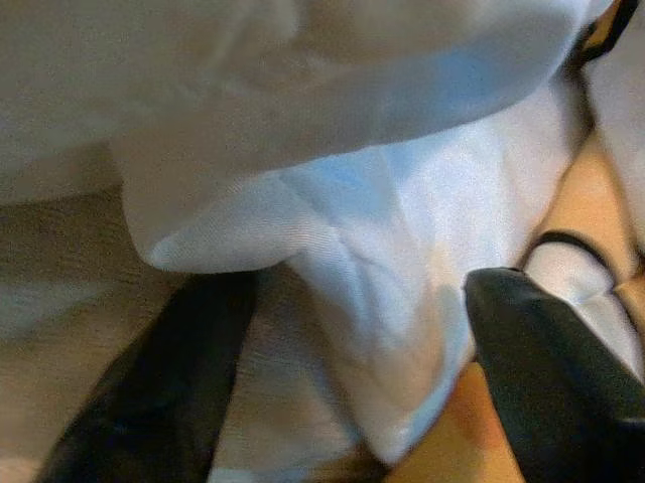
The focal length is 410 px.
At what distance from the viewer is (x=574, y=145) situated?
0.516ft

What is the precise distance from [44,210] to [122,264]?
0.02 m

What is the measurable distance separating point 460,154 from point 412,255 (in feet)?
0.15

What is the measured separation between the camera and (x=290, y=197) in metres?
0.07

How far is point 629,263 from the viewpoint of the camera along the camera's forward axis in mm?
132

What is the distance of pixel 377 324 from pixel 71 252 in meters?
0.07

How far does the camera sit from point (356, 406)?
0.10m

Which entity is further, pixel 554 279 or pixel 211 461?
pixel 554 279

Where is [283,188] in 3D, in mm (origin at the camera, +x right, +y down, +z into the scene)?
(-7, -9, 68)

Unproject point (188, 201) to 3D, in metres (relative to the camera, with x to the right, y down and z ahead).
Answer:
(-0.022, -0.006, 0.065)

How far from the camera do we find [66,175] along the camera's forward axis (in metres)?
0.07

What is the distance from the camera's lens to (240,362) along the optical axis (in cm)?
9.5

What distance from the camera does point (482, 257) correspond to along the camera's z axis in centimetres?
12.3

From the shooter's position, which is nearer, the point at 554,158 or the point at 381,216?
the point at 381,216

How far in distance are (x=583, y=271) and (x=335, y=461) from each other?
0.10m

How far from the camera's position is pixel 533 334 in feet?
0.23

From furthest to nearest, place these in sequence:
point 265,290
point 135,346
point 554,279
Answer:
point 554,279, point 265,290, point 135,346

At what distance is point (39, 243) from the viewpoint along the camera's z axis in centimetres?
8.1

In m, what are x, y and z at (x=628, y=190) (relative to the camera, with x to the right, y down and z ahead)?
(0.103, -0.017, 0.139)

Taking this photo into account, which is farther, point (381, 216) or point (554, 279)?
point (554, 279)

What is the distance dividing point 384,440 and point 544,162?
11.3 centimetres

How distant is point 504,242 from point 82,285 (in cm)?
11.8

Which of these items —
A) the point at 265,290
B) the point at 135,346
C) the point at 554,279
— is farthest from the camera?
the point at 554,279
